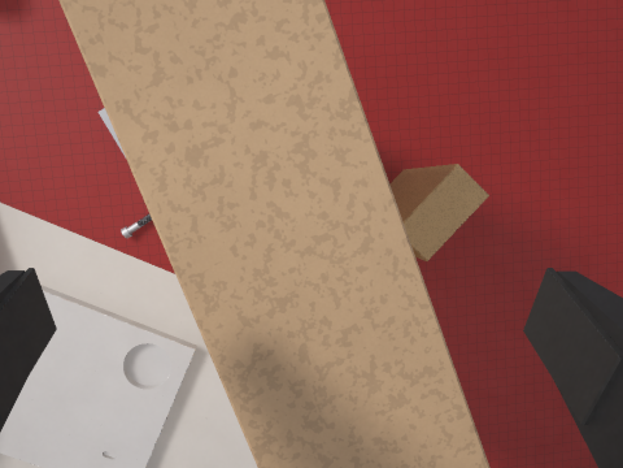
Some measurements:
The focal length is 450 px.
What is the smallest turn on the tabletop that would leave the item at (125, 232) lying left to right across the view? about 33 deg
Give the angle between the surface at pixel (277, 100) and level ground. about 0 deg
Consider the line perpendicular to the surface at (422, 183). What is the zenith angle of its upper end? about 90 deg
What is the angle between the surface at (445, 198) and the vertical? about 90 deg
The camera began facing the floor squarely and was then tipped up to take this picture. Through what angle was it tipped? about 10 deg
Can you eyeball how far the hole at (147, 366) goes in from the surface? about 0.7cm
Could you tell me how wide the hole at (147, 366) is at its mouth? about 4.0cm
